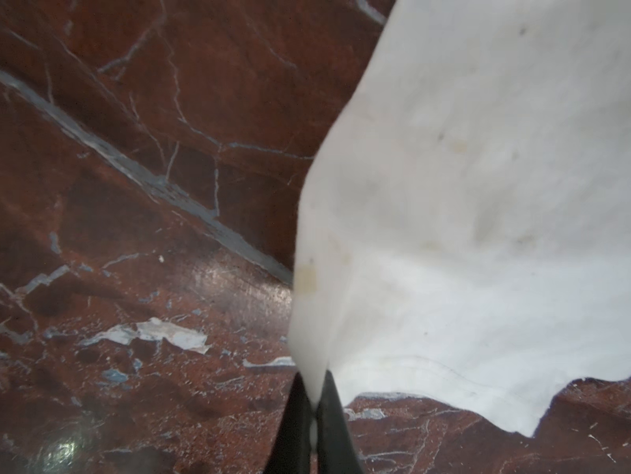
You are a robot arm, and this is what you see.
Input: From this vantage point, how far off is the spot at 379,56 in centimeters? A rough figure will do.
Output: Around 9 centimetres.
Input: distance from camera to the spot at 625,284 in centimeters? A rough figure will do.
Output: Around 11 centimetres.
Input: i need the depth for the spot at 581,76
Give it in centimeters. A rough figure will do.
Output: Around 9 centimetres.
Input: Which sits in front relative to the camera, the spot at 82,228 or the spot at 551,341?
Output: The spot at 82,228.
